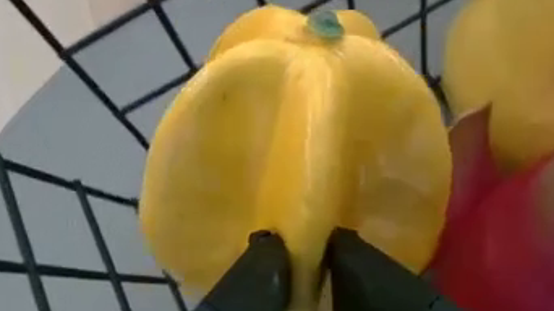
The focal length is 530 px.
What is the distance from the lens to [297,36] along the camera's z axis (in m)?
0.106

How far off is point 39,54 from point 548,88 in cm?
20.8

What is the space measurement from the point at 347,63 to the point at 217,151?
0.101ft

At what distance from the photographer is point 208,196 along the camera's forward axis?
0.363 ft

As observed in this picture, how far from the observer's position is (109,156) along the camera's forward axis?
0.200 m

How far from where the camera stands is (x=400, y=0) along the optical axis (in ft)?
0.689

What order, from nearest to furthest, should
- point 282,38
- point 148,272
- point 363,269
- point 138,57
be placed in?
point 363,269 → point 282,38 → point 148,272 → point 138,57

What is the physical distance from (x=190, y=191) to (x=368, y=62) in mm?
45

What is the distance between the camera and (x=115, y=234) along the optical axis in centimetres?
19.3

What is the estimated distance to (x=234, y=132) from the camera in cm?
10.5

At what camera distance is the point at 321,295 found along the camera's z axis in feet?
0.344

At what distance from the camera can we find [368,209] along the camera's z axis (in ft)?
0.374

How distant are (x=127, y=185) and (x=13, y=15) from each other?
0.402 ft

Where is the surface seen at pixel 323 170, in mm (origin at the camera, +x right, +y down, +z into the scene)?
(8, 3, 97)

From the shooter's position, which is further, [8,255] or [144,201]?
[8,255]

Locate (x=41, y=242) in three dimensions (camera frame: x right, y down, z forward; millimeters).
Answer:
(-87, 32, 189)

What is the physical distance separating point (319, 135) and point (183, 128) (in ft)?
0.090

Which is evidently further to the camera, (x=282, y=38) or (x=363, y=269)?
(x=282, y=38)

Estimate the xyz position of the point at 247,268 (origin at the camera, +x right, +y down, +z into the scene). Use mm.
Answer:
(-5, 18, 84)

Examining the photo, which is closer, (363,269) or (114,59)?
(363,269)

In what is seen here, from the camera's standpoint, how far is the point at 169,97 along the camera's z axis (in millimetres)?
205

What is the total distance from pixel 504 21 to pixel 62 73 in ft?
0.564

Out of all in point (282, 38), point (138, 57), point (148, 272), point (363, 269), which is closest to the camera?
point (363, 269)
